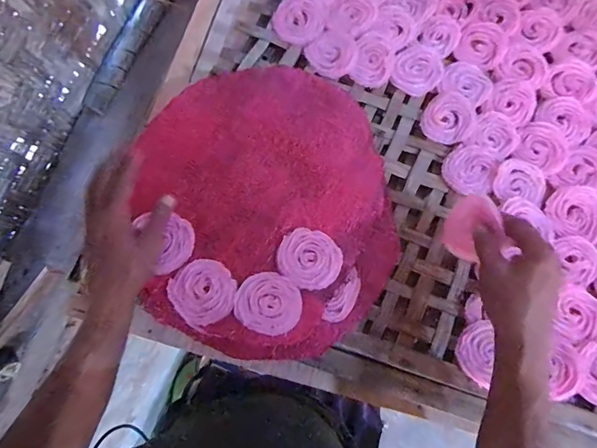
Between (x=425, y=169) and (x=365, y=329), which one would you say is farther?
(x=425, y=169)

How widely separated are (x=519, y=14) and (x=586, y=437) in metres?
0.556

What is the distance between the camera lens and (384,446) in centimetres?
133.3

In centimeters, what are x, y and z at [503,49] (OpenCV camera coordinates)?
(29.0, -24.6, 56.3)

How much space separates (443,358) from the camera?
18.34 inches

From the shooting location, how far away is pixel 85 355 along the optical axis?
0.386m

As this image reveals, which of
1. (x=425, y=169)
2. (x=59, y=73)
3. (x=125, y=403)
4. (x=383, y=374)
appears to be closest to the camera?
(x=383, y=374)

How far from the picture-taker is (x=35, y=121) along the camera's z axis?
2.076 ft

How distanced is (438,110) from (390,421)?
1.158 m

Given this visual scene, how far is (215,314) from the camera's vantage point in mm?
456

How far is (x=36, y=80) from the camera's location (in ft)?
2.007

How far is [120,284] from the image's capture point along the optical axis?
389 mm

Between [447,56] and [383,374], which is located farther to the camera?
[447,56]

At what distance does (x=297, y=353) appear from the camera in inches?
18.34

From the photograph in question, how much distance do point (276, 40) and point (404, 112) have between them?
20.8 centimetres

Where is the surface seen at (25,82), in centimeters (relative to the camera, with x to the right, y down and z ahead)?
(-40.8, -21.1, 59.5)

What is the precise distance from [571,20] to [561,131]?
6.78 inches

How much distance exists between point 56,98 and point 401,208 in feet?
1.902

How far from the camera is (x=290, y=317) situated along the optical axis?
0.456m

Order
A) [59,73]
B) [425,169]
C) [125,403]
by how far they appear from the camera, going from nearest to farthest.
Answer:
[425,169] → [59,73] → [125,403]

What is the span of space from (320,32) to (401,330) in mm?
420

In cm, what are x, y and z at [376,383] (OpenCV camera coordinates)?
(9.3, 19.1, 47.6)

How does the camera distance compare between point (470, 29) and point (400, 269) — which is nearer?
point (400, 269)
